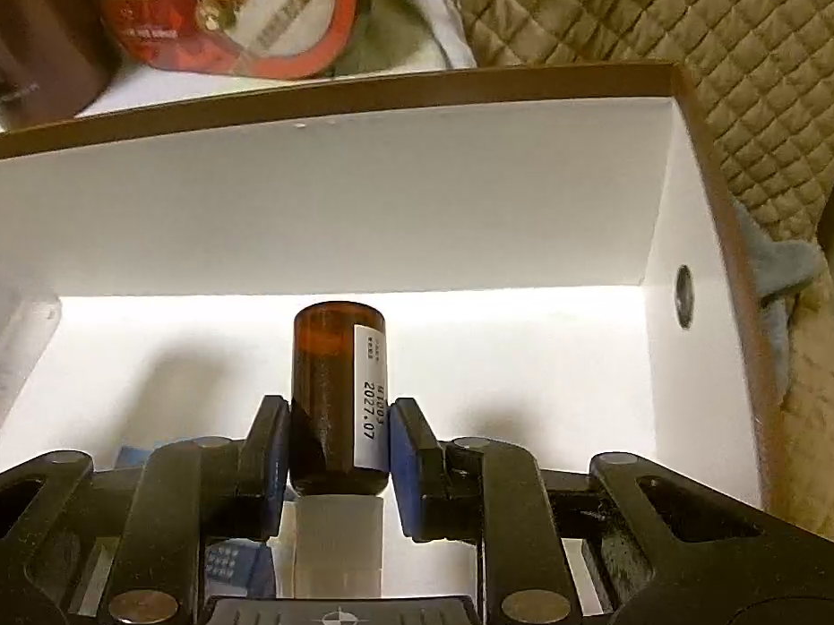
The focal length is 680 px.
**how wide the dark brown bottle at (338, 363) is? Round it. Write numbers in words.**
two centimetres

